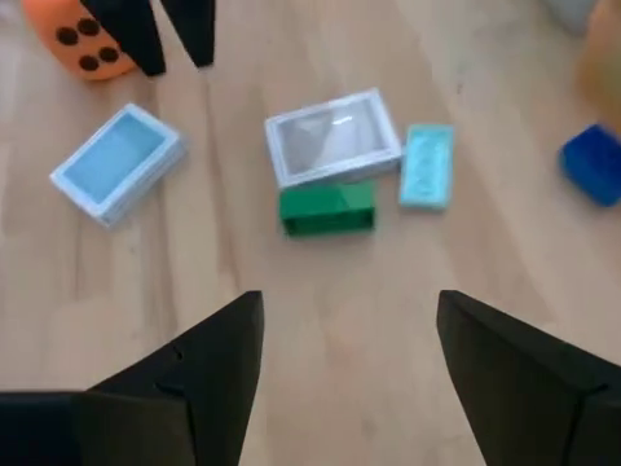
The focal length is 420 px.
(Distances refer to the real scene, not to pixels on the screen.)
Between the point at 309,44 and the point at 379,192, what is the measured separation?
16.7 cm

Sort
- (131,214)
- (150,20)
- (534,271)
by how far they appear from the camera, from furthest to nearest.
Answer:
(131,214) > (534,271) > (150,20)

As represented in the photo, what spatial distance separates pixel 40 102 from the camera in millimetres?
393

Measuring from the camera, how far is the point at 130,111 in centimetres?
34.7

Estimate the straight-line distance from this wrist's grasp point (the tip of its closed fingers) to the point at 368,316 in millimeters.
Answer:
167

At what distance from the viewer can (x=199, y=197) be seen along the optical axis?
0.33 metres

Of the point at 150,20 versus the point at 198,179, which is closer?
the point at 150,20

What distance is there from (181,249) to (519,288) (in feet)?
0.77

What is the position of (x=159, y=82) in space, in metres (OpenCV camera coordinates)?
(-0.140, -0.139, 0.385)

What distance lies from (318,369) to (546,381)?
0.21 m

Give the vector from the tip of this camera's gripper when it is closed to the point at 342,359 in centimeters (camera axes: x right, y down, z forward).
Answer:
(1.0, 6.0, 15.2)

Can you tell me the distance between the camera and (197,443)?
0.06 meters

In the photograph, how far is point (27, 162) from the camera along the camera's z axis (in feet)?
1.19

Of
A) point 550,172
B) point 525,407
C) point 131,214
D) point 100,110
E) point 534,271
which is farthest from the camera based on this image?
point 100,110

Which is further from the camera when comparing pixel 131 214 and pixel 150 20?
pixel 131 214

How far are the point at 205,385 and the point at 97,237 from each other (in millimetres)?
299

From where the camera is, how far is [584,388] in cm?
5.8

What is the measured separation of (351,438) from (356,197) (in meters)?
0.15

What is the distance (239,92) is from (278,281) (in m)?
0.18

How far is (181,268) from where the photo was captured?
30.2cm

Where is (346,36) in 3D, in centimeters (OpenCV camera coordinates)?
(3.2, -17.8, 37.8)

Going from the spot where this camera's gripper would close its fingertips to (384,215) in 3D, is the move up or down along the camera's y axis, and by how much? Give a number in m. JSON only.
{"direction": "up", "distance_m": 0.031}

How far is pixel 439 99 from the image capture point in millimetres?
336

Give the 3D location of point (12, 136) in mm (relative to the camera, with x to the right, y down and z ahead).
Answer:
(-274, -89, 379)

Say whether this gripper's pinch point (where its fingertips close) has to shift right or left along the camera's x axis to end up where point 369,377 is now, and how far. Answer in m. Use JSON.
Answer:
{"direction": "right", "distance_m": 0.026}

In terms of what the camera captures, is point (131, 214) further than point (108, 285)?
Yes

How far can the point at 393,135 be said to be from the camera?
305 millimetres
